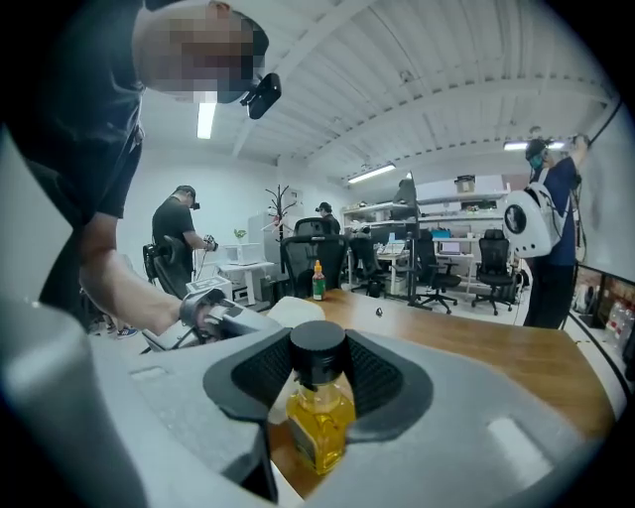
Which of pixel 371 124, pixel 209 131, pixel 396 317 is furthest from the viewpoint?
pixel 371 124

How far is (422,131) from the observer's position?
191.6 centimetres

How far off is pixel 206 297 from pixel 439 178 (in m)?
4.63

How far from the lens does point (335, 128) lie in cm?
215.5

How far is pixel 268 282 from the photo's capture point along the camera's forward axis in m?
2.06

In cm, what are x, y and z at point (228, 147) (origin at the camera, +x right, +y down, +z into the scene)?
(-175.8, -209.9, 231.2)

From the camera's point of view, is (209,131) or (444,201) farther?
(444,201)

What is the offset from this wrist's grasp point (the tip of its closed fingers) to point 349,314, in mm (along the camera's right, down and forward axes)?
(118, 161, 407)

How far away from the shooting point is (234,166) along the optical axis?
243.9 centimetres

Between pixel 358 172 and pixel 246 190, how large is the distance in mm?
3000

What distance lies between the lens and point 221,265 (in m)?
1.81

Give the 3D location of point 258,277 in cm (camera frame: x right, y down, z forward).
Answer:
(-95.7, 36.3, 228.2)

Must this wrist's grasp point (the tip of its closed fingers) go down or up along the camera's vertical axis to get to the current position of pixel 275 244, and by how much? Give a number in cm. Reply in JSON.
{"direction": "up", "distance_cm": 20.8}

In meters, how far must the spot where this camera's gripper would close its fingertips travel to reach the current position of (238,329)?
0.11

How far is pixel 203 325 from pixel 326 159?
12.577 feet

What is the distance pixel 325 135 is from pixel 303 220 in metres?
2.22

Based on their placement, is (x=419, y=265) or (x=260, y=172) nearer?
(x=419, y=265)

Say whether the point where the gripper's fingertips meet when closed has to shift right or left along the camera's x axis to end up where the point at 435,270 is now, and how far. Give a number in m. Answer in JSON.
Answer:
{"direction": "right", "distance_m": 1.535}

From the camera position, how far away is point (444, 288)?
167.5 centimetres

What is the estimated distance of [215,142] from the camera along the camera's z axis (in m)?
2.07

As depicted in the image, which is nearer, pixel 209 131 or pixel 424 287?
pixel 209 131

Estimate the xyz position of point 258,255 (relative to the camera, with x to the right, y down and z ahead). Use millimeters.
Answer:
(-763, 12, 1829)

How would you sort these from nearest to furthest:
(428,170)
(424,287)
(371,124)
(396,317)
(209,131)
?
(396,317), (209,131), (371,124), (424,287), (428,170)

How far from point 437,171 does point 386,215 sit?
1748 millimetres

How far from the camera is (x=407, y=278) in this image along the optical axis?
9.120 ft

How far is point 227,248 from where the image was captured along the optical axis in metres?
1.82

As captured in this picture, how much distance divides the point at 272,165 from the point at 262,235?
183.0 centimetres
